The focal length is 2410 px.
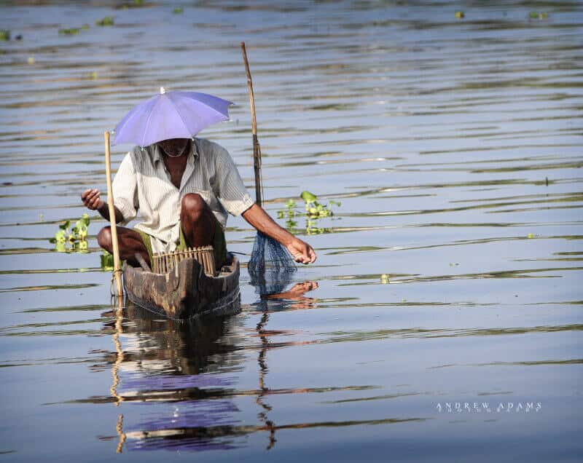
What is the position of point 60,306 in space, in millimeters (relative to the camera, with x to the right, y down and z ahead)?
(-1496, 485, 15641)

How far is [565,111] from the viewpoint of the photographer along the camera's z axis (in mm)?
29766

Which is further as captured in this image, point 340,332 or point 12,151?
point 12,151

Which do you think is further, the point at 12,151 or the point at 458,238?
the point at 12,151

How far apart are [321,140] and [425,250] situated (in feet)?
34.7

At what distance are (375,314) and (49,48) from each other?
4211 cm

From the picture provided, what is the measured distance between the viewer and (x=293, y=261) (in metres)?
17.1

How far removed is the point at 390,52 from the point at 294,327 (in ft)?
106

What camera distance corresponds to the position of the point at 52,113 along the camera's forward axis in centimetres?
3519

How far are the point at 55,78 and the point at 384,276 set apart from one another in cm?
2809

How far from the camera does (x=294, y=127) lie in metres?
30.3

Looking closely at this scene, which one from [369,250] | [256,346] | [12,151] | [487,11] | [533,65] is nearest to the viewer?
[256,346]

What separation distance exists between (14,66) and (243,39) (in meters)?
6.80

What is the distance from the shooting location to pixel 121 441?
10.1 metres

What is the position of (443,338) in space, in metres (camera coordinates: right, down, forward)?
(0.81, 0.57, 12.88)

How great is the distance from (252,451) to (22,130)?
22878mm

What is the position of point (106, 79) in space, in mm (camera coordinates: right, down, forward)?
(-3226, -2643, 41937)

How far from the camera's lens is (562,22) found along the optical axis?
5431 centimetres

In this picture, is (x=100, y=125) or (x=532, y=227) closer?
(x=532, y=227)

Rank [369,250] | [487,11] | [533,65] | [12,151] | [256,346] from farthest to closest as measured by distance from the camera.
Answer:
[487,11] → [533,65] → [12,151] → [369,250] → [256,346]

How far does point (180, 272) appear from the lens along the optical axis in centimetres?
1353

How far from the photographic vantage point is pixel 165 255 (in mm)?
14602

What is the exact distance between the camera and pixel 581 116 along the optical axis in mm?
28641
